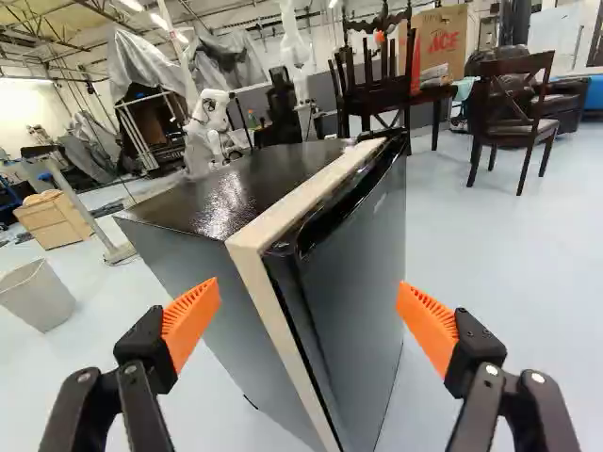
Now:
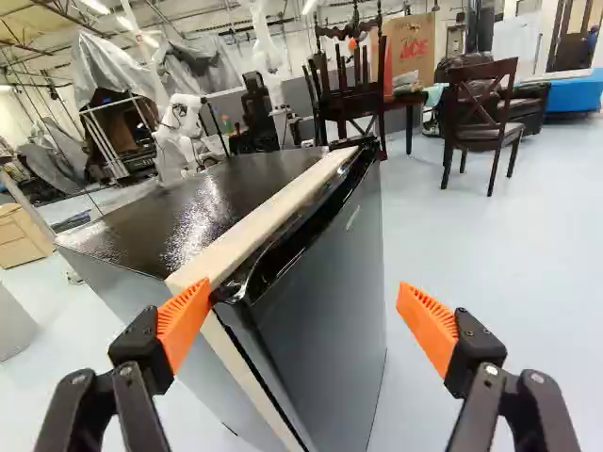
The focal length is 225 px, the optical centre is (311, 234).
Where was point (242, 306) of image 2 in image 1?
[291, 261]
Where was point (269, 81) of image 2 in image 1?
[295, 76]
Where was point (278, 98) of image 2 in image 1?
[303, 93]
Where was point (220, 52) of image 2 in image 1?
[247, 47]
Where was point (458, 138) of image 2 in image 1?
[487, 135]
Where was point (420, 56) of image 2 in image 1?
[450, 50]
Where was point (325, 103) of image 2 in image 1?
[350, 97]
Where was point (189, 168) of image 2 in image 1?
[216, 160]
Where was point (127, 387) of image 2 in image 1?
on the gripper
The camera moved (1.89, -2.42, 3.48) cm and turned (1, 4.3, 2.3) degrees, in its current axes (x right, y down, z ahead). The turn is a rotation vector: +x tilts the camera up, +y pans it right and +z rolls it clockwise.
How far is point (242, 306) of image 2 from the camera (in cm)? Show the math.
Same point in image 1: (291, 261)
Lens distortion: small
With the camera's turn undone = (291, 261) rotated by (-1, -4.3, -2.3) degrees = (275, 266)
Shift in y = 266 - 306 = -40 px
Pixels from centre = 266 - 234 = 32 px
Depth = (focal length * move down - pixels from centre * move ahead) / shift = (225 * (-2.42) - 32 * 3.48) / (-40) = (-544.5 - 111.36) / (-40) = -655.86 / (-40) = 16.4 cm
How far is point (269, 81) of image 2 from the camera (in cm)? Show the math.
Same point in image 1: (295, 76)
Lens distortion: small
With the camera's turn undone = (295, 76) rotated by (-1, -4.3, -2.3) degrees = (272, 81)
Shift in x = 272 - 269 = 3 px, too small to triangulate
Depth by eye ~ 178.9 cm
